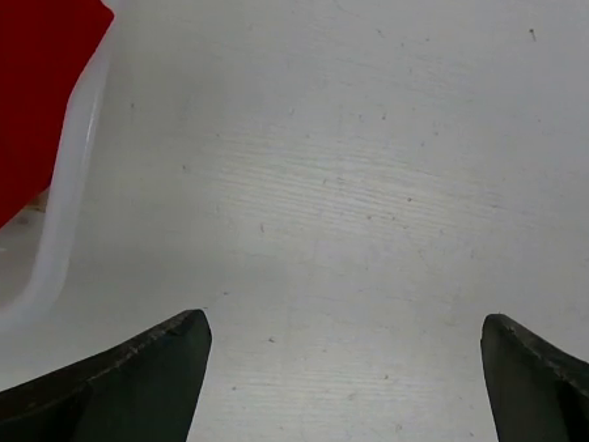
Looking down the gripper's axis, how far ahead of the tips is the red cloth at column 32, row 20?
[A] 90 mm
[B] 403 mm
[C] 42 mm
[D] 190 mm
[D]
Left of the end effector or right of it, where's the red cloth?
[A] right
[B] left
[B]
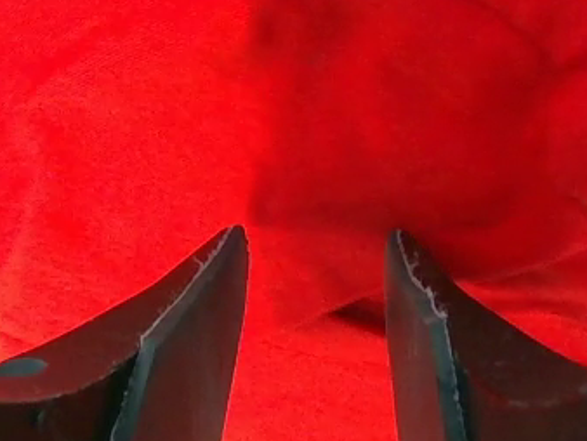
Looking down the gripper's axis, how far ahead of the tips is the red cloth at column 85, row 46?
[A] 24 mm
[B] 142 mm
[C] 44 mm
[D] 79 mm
[A]
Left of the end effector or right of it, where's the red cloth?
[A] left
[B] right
[A]
